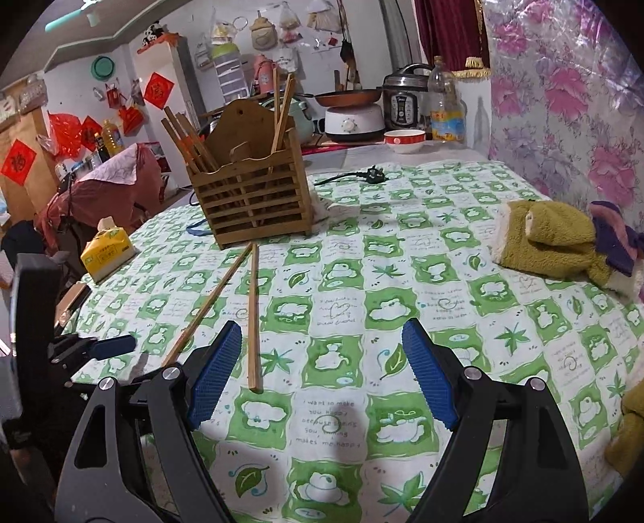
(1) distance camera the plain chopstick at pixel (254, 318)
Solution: 21.2 cm.
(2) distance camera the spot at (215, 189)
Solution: 29.3 cm.
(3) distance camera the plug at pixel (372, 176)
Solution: 43.7 cm.
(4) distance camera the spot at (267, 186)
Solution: 29.3 cm.
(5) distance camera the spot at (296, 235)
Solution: 33.3 cm.
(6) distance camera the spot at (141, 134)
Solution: 213.2 cm.
